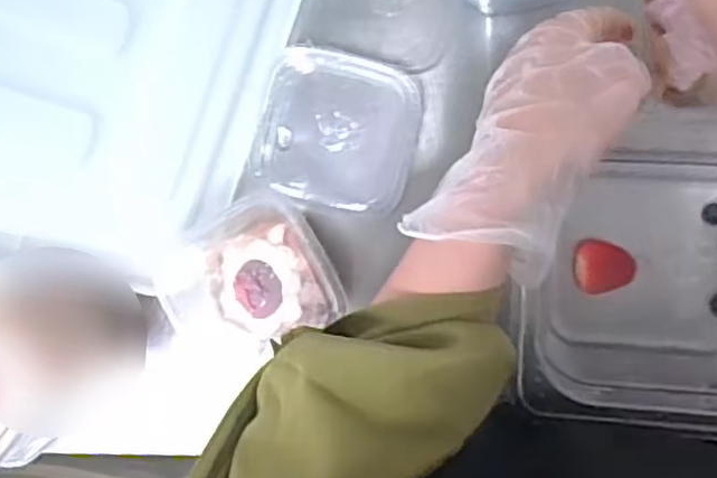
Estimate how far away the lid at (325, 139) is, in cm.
48.9
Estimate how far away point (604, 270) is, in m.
0.453
